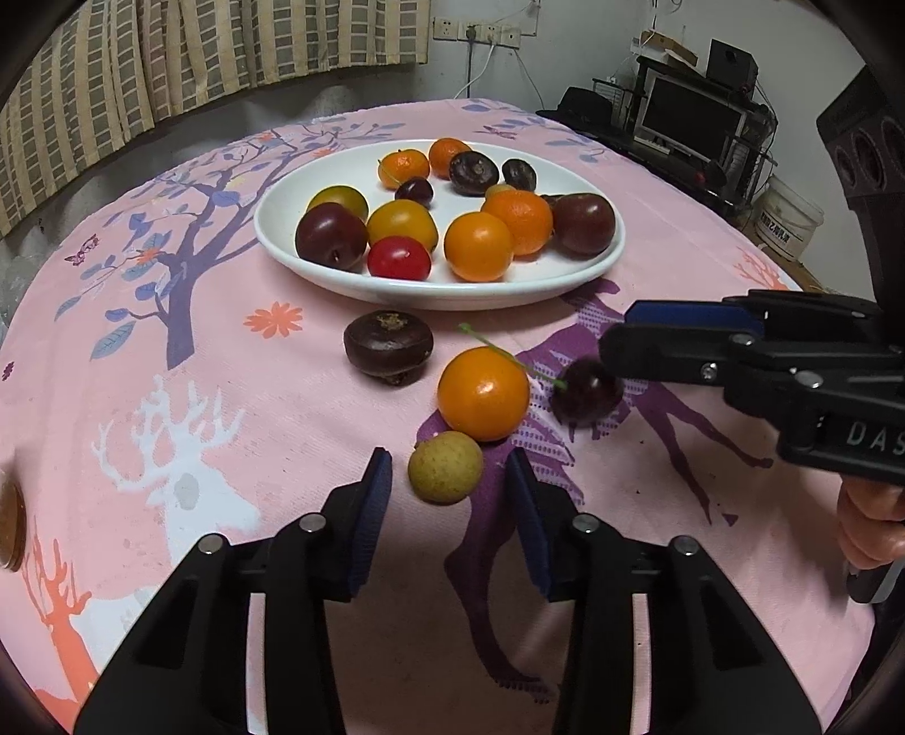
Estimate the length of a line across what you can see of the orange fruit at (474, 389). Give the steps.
Real size: about 3.4 cm
Edge pixels: (444, 370), (521, 420)
Size in pixels = sqrt((521 - 444)^2 + (420 - 370)^2) = 92 px
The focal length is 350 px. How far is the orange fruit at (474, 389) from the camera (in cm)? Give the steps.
Distance from the camera = focal length * real size / size in pixels = 350 * 3.4 / 92 = 12.9 cm
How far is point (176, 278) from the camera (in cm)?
19.2
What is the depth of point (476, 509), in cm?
12.0
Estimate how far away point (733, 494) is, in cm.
11.9
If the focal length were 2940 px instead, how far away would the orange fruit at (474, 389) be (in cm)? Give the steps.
Distance from the camera = focal length * real size / size in pixels = 2940 * 3.4 / 92 = 108.7 cm
